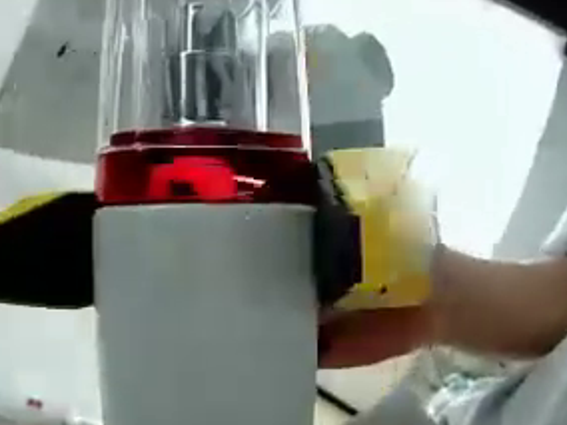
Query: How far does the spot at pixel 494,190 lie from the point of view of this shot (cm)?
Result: 231.0 cm
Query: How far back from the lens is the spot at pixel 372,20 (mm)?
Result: 2580 mm
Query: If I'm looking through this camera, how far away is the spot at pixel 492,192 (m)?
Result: 2.313 m
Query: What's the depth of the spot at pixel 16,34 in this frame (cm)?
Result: 245.3 cm
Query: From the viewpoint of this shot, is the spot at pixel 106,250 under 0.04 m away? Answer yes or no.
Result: no
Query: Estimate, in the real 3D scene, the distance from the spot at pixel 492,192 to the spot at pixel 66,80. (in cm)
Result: 316.5 cm
